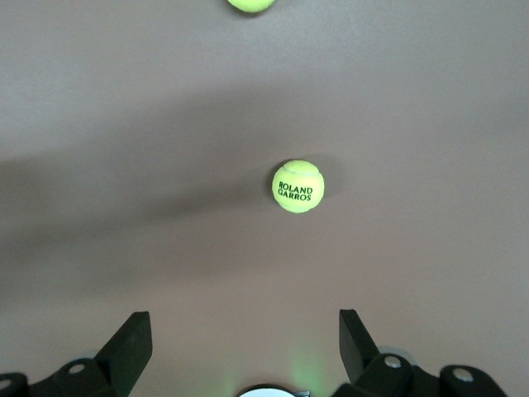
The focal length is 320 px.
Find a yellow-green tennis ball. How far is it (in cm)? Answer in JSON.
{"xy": [298, 185], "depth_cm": 39.5}
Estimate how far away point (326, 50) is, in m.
0.385
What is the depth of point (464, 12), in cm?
36.9
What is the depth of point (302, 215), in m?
0.476
